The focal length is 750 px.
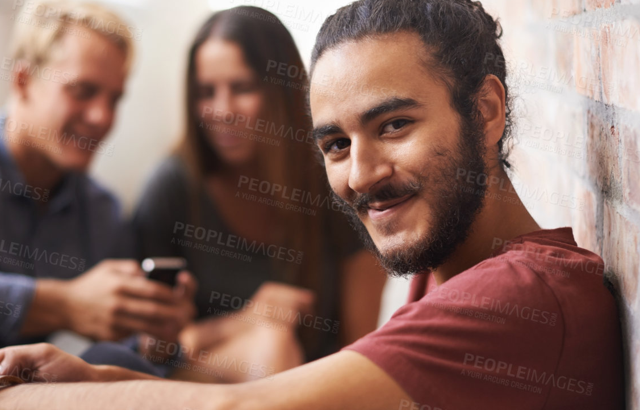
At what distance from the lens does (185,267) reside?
2.07 meters

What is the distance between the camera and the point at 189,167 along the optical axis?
7.24 feet

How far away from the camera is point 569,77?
41.1 inches

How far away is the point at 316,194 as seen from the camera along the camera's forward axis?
6.85ft

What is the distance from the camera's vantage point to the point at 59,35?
2.16 meters

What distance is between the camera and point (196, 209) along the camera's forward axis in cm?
218

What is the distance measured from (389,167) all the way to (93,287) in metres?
1.09

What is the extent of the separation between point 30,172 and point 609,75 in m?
1.72

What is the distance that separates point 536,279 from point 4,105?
12.3ft

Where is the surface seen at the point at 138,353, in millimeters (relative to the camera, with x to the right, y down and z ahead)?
(-464, 380, 1885)

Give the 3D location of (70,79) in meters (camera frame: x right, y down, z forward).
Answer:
(-0.72, -0.37, 2.15)

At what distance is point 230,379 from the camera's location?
1.89 metres

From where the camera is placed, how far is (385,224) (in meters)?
0.88

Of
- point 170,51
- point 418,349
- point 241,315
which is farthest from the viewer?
point 170,51

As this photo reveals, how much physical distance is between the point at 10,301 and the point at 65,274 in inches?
17.2

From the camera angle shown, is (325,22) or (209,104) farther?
(209,104)

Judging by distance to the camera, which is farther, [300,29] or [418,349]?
[300,29]

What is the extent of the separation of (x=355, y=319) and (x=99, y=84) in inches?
39.6

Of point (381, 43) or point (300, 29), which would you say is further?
point (300, 29)

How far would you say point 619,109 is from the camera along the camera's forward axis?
797mm

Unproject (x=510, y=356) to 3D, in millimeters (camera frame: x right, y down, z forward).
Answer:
(173, 139, 701)

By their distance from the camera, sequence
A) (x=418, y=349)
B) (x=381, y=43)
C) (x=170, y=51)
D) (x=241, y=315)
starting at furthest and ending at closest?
1. (x=170, y=51)
2. (x=241, y=315)
3. (x=381, y=43)
4. (x=418, y=349)

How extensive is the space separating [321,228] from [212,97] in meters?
0.49
